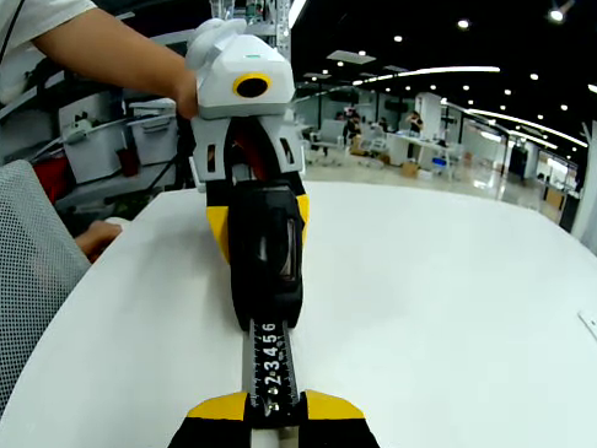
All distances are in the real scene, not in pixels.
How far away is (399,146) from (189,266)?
4.913m

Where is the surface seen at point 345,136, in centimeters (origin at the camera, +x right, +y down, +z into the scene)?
(96.9, -178.5, 504.2)

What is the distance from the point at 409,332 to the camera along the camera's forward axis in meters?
0.172

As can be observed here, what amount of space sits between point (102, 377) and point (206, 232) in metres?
0.225

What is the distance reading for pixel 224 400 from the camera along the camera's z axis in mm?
79

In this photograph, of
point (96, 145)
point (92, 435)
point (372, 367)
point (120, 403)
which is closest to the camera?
point (92, 435)

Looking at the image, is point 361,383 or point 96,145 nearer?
point 361,383

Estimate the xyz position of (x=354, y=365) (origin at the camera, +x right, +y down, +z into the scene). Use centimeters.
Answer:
(3.7, 8.8, 14.6)

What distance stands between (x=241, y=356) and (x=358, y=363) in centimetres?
7.6

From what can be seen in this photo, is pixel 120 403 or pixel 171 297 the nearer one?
pixel 120 403

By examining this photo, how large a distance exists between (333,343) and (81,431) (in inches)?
6.95

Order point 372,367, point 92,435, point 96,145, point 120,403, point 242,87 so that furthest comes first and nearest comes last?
point 96,145
point 242,87
point 372,367
point 120,403
point 92,435

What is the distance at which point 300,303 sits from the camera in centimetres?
16.2

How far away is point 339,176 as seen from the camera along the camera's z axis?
3719mm

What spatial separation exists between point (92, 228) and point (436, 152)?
505.1 cm

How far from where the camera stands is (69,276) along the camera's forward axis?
0.654 feet

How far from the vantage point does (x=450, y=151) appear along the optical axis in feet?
14.117

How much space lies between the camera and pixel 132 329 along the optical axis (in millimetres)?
156

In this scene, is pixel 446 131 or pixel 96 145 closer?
pixel 96 145

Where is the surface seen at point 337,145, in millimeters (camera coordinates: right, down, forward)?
(766, -1550, 4921)

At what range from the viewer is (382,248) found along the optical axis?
29.2 cm

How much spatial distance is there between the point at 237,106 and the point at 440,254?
0.894 feet

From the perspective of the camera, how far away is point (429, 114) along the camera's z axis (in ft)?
15.944
